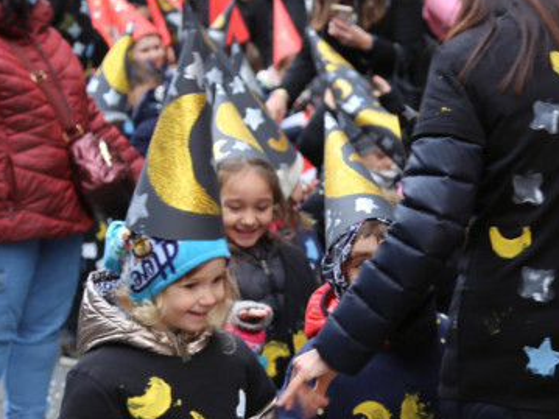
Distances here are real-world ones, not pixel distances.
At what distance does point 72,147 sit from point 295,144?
1.47 m

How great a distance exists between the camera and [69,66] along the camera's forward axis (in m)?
4.80

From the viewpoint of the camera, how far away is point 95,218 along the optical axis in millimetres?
5010

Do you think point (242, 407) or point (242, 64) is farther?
point (242, 64)

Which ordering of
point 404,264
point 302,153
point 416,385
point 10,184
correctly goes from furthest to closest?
point 302,153 > point 10,184 > point 416,385 > point 404,264

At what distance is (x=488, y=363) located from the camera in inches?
111

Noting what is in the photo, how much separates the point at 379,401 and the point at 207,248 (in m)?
0.61

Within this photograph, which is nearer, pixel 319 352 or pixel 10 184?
pixel 319 352

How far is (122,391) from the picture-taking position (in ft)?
9.44

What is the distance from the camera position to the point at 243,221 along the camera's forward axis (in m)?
3.80

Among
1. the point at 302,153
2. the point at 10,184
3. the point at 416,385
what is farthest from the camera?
the point at 302,153

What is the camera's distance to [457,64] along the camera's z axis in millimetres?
2825

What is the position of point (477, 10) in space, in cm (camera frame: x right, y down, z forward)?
(46, -46, 292)

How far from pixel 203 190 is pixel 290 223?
1.15 meters

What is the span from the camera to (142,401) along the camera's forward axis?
289 cm

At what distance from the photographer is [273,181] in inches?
155

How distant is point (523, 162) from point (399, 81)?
300 cm

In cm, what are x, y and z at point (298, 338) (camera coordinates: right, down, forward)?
(6, 38, 378)

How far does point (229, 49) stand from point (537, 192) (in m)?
3.78

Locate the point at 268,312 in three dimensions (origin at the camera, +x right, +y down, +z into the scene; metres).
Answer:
(-0.03, 0.28, 3.52)

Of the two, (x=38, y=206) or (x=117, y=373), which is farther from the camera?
(x=38, y=206)

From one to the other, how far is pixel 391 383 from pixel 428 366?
121 mm

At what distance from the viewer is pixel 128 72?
20.8ft
